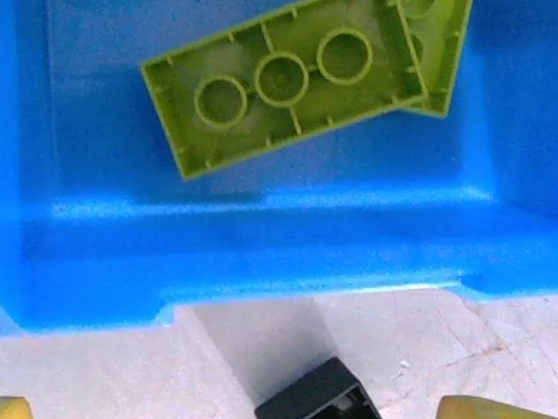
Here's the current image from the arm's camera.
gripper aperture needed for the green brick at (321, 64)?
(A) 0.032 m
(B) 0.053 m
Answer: A
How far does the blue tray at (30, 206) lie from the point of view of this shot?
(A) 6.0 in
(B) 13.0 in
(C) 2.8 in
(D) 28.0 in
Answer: A
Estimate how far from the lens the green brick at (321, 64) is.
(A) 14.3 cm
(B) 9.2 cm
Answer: A
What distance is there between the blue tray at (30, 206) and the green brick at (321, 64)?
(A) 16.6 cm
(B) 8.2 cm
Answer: B
